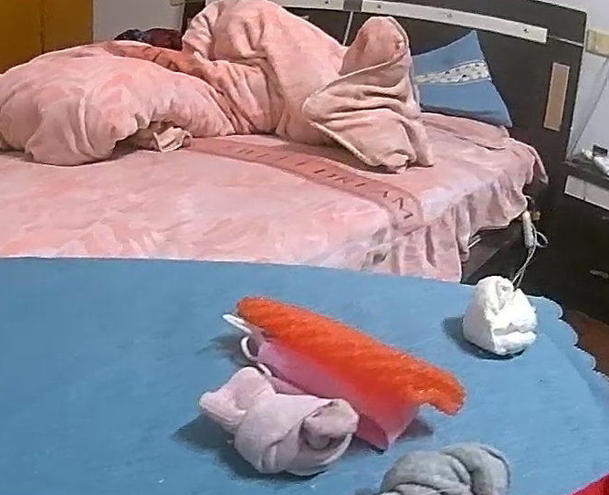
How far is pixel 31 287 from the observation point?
0.393 meters

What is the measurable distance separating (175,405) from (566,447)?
22.7 centimetres

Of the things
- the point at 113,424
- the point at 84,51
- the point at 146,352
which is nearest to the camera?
the point at 113,424

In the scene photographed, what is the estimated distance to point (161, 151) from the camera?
107.2 cm

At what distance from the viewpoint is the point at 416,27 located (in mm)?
2192

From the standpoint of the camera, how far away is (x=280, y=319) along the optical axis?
30.8 centimetres

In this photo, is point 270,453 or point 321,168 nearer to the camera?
point 270,453

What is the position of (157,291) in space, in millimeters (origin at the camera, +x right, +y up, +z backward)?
(-107, -31, -402)

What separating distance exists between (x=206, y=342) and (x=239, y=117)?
1.000 m

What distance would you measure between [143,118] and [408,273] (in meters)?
0.543

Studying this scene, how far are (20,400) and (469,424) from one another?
251 millimetres

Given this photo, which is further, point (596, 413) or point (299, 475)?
point (596, 413)

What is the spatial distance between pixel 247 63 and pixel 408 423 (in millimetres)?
1140

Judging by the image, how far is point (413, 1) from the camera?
219.0cm

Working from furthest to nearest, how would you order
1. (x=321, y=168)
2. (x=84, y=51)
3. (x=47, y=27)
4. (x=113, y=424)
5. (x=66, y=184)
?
1. (x=47, y=27)
2. (x=84, y=51)
3. (x=321, y=168)
4. (x=66, y=184)
5. (x=113, y=424)

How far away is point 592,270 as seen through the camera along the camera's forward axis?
172.5 centimetres

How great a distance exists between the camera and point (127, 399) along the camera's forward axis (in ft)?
0.916

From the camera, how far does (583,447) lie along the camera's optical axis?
0.963 feet

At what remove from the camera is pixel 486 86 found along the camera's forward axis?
192.0cm

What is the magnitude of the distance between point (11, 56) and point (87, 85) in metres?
2.519

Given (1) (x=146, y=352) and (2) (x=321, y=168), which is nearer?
(1) (x=146, y=352)

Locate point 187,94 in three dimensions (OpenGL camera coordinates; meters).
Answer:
(-0.228, 0.324, -1.124)

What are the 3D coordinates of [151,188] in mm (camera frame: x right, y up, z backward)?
(-223, 92, -814)
